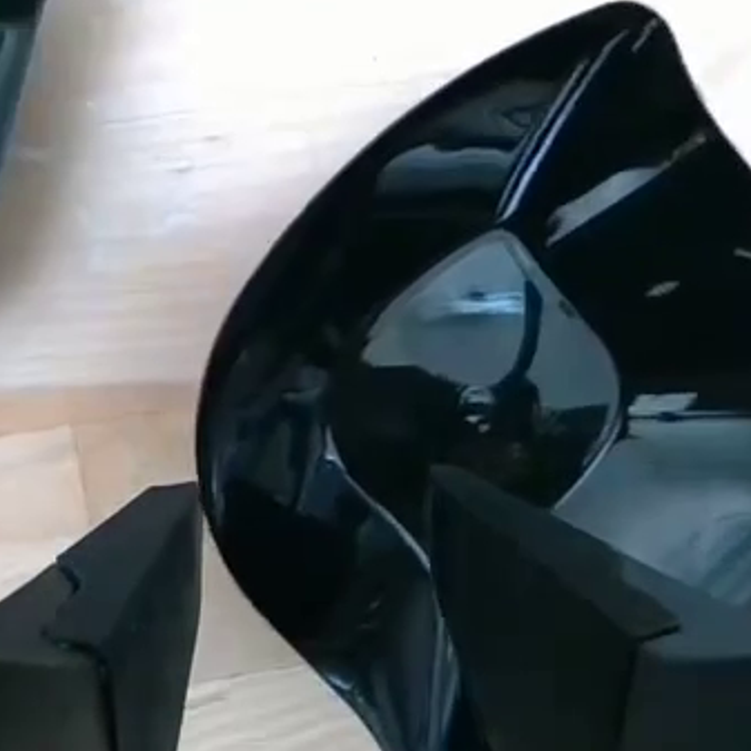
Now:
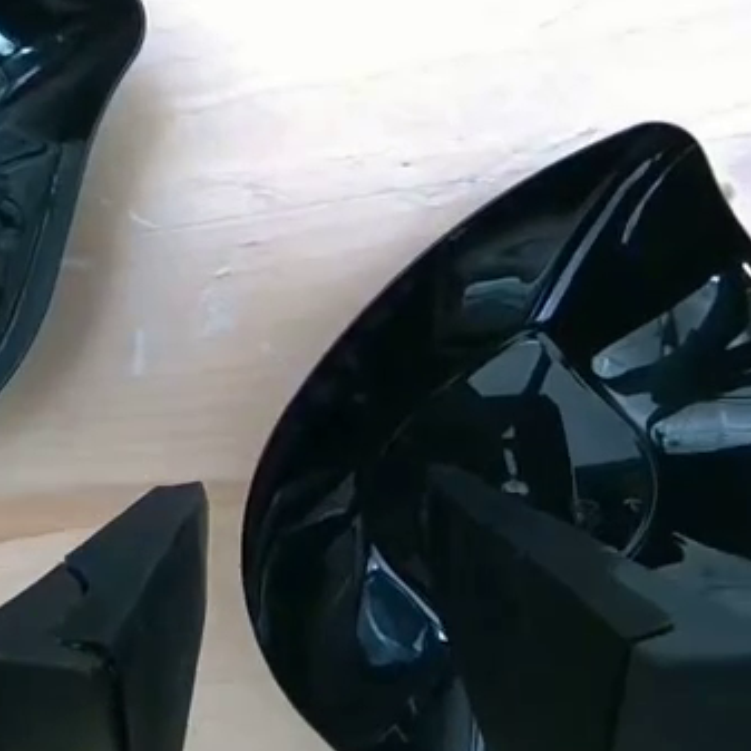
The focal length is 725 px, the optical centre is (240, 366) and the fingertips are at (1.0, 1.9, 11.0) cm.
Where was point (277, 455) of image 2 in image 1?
[227, 351]
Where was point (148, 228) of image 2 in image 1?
[104, 120]
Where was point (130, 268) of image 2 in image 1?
[84, 161]
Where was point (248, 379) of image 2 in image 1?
[205, 277]
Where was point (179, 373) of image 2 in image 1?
[133, 270]
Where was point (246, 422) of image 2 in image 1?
[200, 322]
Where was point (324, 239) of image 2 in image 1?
[285, 134]
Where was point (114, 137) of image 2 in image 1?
[69, 22]
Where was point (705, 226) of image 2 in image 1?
[677, 121]
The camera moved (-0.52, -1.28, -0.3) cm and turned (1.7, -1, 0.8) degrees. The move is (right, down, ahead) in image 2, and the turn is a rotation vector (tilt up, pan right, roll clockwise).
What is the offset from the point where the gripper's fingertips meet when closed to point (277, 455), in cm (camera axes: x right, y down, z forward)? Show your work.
Same point in image 1: (227, 351)
Lens distortion: small
With the camera's turn undone = (227, 351) rotated by (-1.7, 1, -0.8) degrees = (240, 373)
Shift in y = 373 − 455 = -82 px
Pixels from centre = 373 − 366 = 7 px
Depth = (focal length × move down − pixels from centre × move ahead) ÷ shift = (725 × (-1.28) − 7 × (-0.3)) ÷ (-82) = (-928 − (-2.1)) ÷ (-82) = -925.9 ÷ (-82) = 11.3 cm
Right of the camera = (x − centre x) × depth ÷ focal length = (277 − 240) × 11.3 ÷ 725 = 0.6 cm
Down from the camera = (y − centre y) × depth ÷ focal length = (455 − 366) × 11.3 ÷ 725 = 1.4 cm
Offset = (right, down, depth) − fingertips = (0.6, 1.4, 11.3) − (1.0, 1.9, 11.0) = (-0.4, -0.5, 0.3) cm
If I closed now, would that point be between the fingertips? yes
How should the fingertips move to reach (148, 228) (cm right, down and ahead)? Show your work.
Same point in image 1: (104, 120)
Lens distortion: small
With the camera's turn undone = (104, 120) rotated by (-1.7, 1, -0.8) degrees = (115, 146)
Shift in y = 146 − 228 = -82 px
Pixels from centre = 146 − 366 = -220 px
Depth = (focal length × move down − pixels from centre × move ahead) ÷ shift = (725 × (-1.28) − (-220) × (-0.3)) ÷ (-82) = (-928 − 66) ÷ (-82) = -994 ÷ (-82) = 12.1 cm
Right of the camera = (x − centre x) × depth ÷ focal length = (148 − 240) × 12.1 ÷ 725 = -1.5 cm
Down from the camera = (y − centre y) × depth ÷ focal length = (228 − 366) × 12.1 ÷ 725 = -2.3 cm
Offset = (right, down, depth) − fingertips = (-1.5, -2.3, 12.1) − (1.0, 1.9, 11.0) = (-2.5, -4.2, 1.1) cm
If I closed now, would that point be between the fingertips? no
